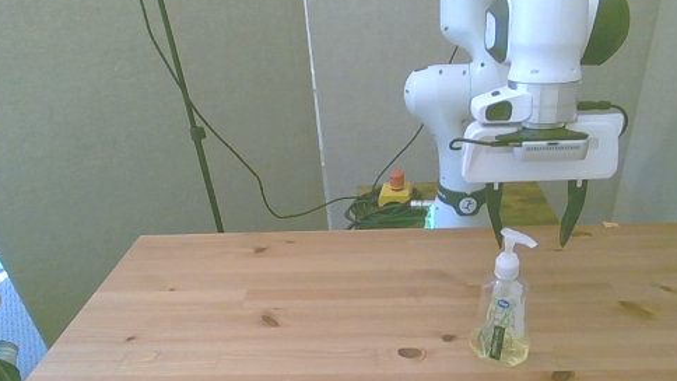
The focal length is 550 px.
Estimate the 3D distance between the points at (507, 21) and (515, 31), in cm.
3.7
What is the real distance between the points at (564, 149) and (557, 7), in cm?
16.7
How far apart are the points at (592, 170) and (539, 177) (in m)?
0.07
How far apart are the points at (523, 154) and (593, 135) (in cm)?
8.6
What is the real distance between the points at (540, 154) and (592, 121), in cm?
7.1
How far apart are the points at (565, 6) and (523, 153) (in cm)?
17.1
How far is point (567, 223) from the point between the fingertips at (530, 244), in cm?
5.7
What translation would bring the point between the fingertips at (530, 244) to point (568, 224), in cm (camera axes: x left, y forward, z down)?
-4.4, -2.7, -2.5
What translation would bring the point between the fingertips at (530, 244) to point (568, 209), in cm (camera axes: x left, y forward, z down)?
-4.0, -3.7, -4.5
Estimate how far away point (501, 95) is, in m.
0.67
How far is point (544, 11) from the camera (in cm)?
59.5
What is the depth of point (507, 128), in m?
0.67
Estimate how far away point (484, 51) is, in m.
0.72
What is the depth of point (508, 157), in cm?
69.3
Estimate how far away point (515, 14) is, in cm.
62.3
